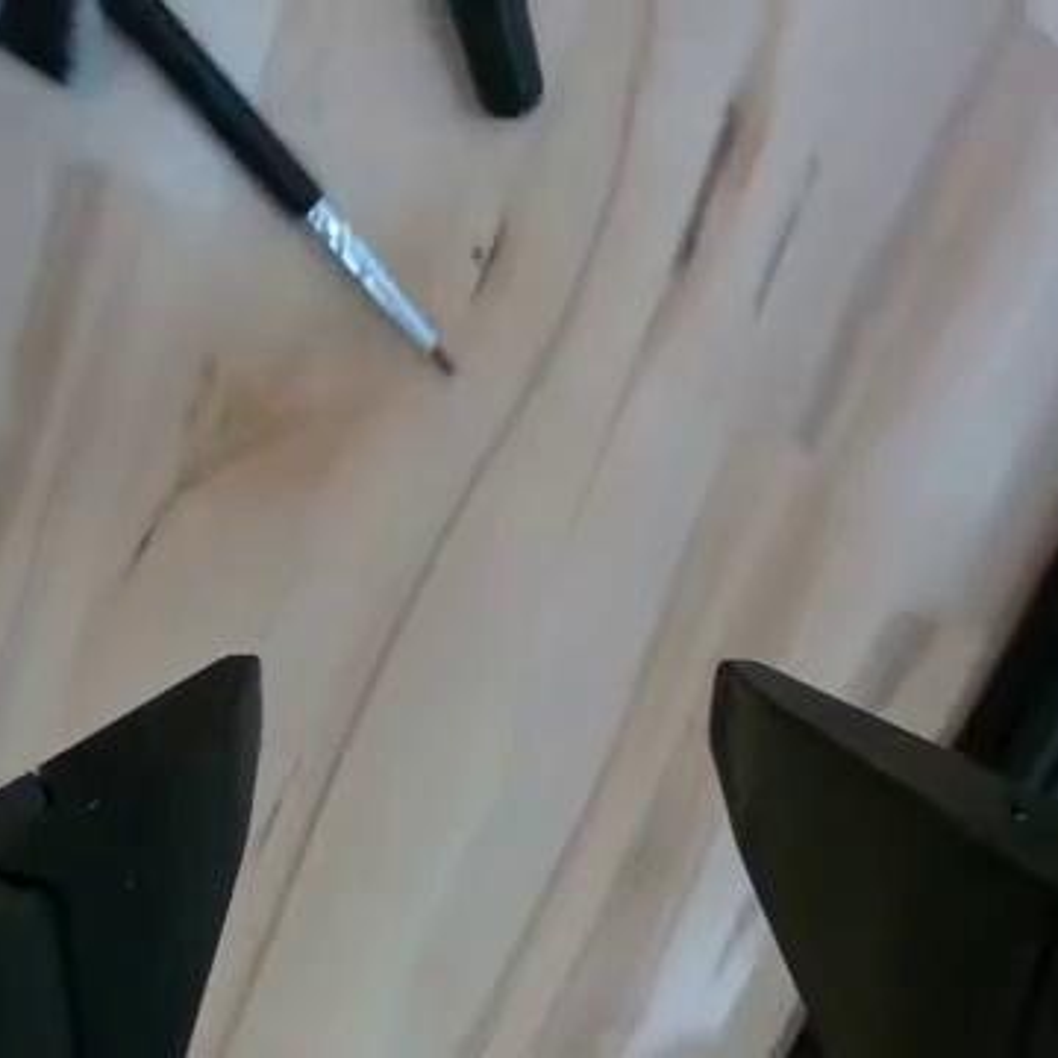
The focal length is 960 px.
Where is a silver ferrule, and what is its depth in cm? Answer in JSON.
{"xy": [351, 251], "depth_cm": 14.7}
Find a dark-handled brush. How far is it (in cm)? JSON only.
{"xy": [42, 48], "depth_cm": 12.2}
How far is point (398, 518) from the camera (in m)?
0.17
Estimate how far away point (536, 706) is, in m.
0.19
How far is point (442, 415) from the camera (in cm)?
16.3
